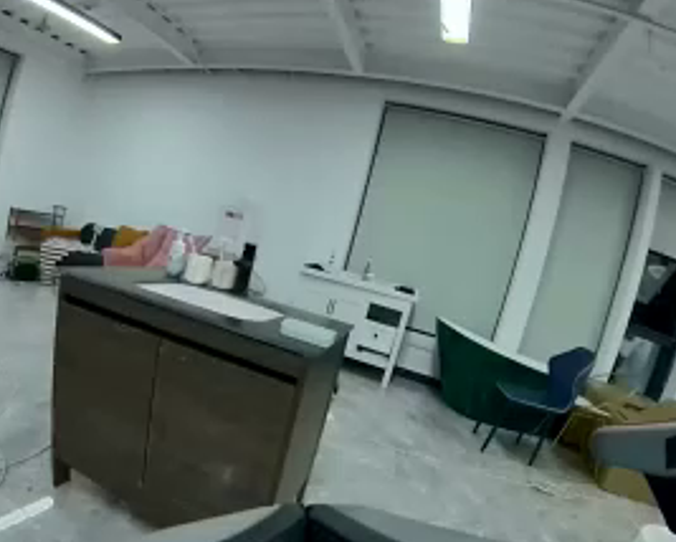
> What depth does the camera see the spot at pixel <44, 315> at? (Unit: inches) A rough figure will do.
Somewhere near 100 in.
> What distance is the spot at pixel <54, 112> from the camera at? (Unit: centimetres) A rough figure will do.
The camera is 419 cm from the spot at pixel <54, 112>.
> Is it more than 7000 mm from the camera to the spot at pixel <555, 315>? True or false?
False.
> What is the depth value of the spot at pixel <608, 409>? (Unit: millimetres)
Its depth is about 2453 mm.
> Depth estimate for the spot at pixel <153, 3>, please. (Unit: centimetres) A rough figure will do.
Close to 311 cm.
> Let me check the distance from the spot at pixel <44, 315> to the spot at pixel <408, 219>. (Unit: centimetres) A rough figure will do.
Roughly 340 cm.
